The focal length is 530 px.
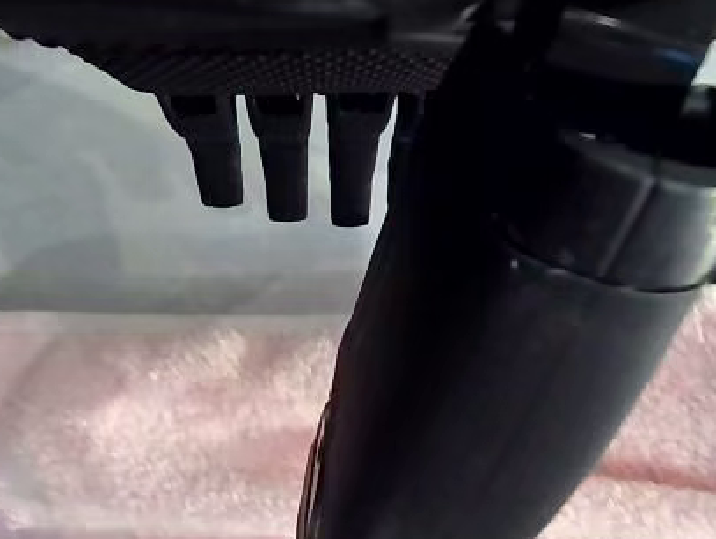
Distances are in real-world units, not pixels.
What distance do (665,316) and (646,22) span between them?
0.026 meters

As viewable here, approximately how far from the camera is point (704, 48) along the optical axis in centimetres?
4.7

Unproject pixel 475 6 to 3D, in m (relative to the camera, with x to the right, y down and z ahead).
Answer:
(0.011, -0.025, 0.051)

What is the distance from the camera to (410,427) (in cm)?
5.7

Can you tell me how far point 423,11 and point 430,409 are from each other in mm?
40

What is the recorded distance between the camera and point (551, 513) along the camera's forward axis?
0.064m

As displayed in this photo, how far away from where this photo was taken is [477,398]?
5.2cm

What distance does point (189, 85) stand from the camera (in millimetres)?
79

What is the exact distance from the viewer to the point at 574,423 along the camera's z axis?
0.173 feet

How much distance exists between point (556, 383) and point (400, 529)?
27 mm

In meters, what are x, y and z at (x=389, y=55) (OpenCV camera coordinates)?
(0.004, -0.027, 0.066)

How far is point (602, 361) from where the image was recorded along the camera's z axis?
0.161 feet

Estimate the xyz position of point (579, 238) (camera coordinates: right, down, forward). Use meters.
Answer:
(0.018, -0.003, 0.043)

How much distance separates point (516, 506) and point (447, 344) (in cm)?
2.3

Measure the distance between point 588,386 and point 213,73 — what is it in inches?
2.42

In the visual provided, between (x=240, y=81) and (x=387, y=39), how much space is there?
2.8 centimetres

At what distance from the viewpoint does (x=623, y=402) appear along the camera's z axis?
0.053m

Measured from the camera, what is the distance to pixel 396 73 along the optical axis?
0.072 m
